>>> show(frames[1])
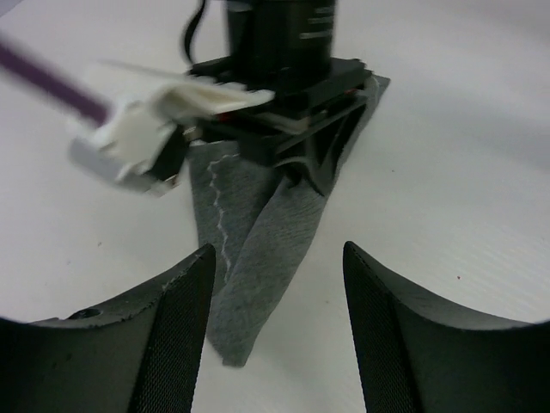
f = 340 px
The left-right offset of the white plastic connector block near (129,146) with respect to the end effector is 2 in left.
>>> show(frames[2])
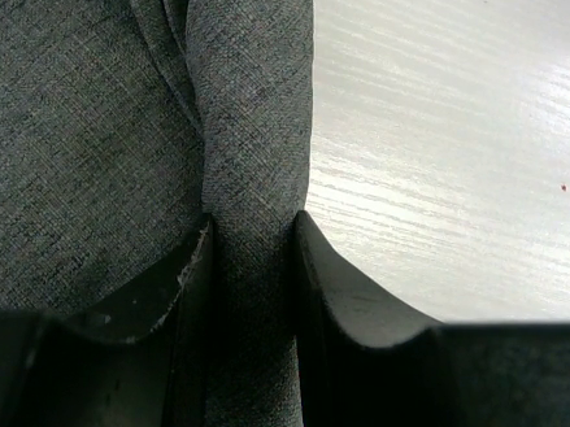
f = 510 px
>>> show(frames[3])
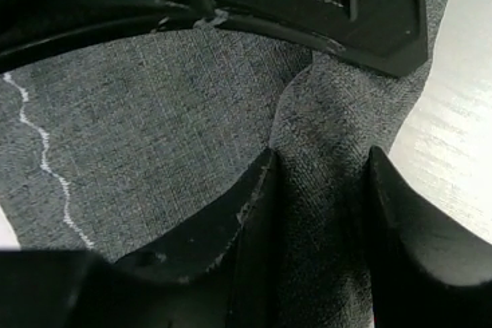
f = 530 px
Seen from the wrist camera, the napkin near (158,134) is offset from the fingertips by 2 in left.
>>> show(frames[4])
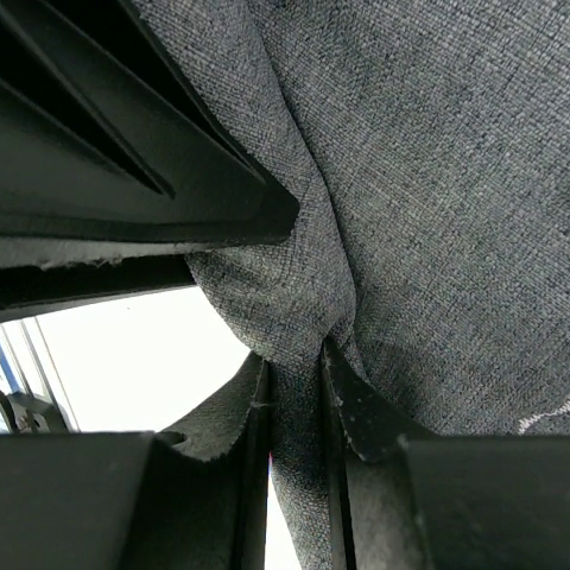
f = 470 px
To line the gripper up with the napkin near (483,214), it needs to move 2 in right.
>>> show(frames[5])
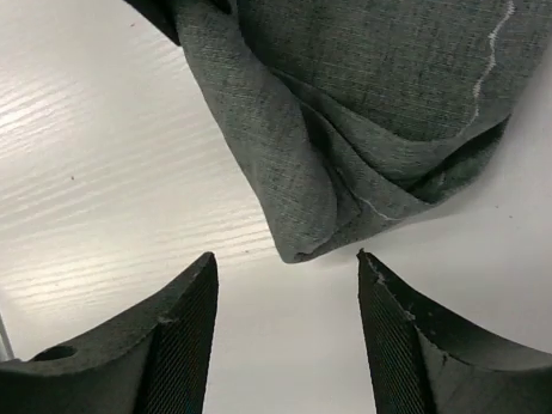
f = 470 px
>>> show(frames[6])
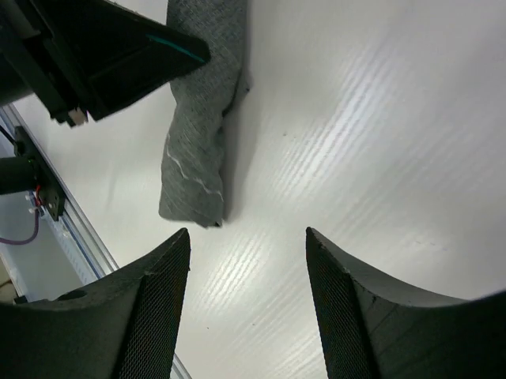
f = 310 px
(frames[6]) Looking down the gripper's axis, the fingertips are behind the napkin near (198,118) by 4 in.
